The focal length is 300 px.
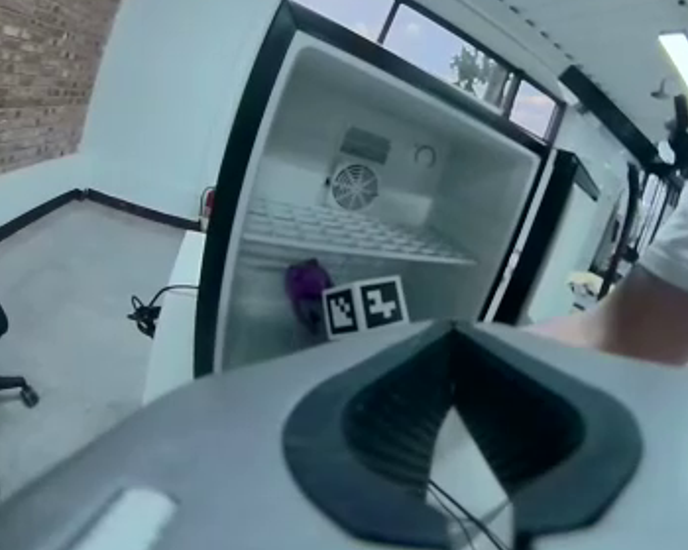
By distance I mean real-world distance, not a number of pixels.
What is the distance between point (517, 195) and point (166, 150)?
8.178 feet

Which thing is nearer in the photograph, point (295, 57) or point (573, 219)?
point (295, 57)

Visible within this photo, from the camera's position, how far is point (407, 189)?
18.93 inches

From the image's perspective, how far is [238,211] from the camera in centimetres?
25.9

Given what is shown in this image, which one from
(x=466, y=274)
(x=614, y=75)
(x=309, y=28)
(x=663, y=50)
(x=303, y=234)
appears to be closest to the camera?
(x=309, y=28)

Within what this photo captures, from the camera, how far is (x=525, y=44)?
177.0 cm

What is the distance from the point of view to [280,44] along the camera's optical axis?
0.19 meters

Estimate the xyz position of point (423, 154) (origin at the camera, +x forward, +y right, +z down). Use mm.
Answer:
(455, 127, -199)

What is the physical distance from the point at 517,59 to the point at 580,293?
251.1cm

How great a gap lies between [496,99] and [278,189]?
299.5 cm

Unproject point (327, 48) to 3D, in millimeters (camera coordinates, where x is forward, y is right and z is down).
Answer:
(194, -24, -173)

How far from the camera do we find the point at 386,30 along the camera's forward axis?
74.92 inches

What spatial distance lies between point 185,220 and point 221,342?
239.3cm

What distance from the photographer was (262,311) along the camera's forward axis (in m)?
0.52

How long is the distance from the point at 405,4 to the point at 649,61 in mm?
2310

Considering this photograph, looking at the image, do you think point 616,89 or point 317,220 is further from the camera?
point 616,89

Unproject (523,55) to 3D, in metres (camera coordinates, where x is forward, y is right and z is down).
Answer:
(1.938, 1.636, -2.058)

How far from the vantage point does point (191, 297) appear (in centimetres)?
55.6

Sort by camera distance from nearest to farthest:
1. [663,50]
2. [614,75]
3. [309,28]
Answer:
1. [309,28]
2. [663,50]
3. [614,75]

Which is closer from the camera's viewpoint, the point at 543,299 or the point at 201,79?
the point at 543,299

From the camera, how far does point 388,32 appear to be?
6.318 feet

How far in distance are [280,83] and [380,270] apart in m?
0.39

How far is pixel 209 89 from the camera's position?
192.3 centimetres
